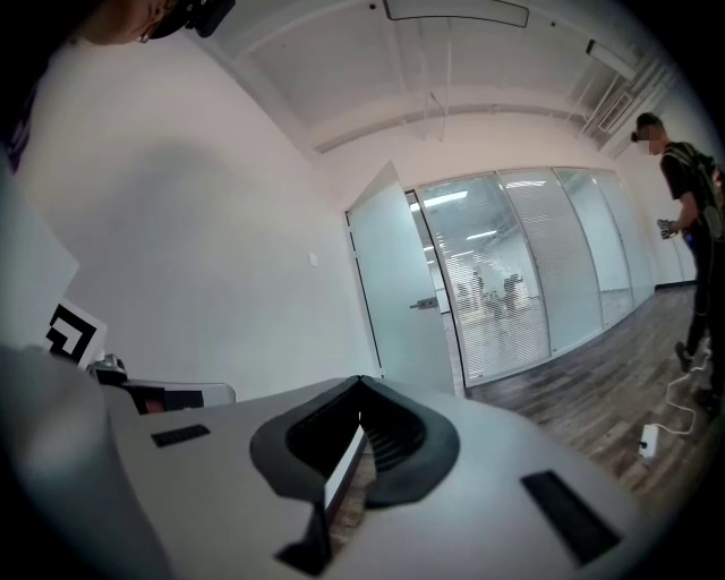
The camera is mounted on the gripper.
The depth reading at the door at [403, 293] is 1.37 m.
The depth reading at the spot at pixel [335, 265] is 1.42 m.
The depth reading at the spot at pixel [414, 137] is 1.74 m.
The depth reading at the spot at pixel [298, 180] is 1.07 m.
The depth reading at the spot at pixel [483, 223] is 1.54 m.
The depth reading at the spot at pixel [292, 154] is 1.04 m.
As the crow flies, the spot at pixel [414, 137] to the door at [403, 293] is 2.09 m.
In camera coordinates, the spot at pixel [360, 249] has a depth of 1.81 m.
